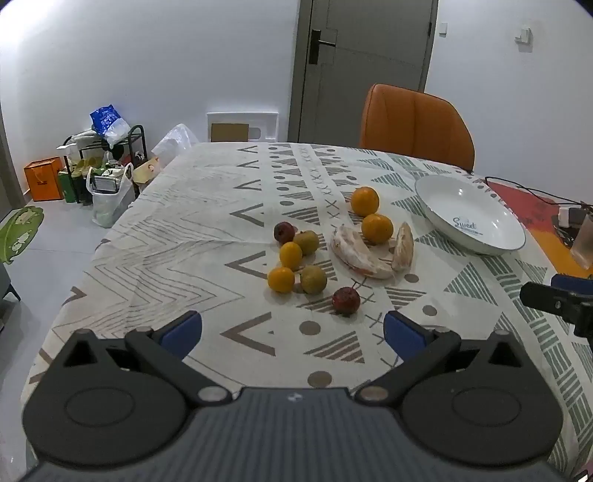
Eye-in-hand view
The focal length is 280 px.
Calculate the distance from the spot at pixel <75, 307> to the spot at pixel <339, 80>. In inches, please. Roughly 68.9 inches.
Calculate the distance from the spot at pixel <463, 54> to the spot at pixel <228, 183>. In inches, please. Roughly 60.8 inches.
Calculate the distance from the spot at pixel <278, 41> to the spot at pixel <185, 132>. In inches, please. Roughly 31.0 inches.
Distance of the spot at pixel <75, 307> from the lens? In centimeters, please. Roughly 20.4 centimeters.
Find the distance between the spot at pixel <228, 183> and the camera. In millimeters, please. Roughly 411 millimeters.
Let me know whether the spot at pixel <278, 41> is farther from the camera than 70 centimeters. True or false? True.
